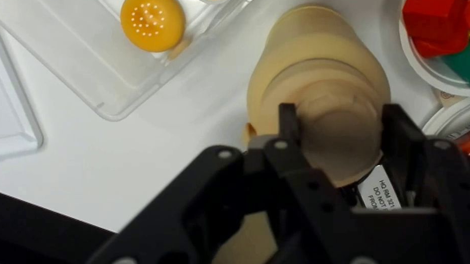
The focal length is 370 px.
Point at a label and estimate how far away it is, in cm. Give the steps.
Position in the image: (377, 192)
Edges: (362, 199), (392, 185)
Apparent size = √((392 - 362)² + (199 - 185)²) = 33 px
Actual size ≈ 3.8 cm
Depth = focal length × actual size / apparent size = 370 × 3.8 / 33 = 42.6 cm
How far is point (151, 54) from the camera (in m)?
0.44
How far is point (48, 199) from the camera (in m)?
0.53
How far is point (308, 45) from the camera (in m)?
0.21
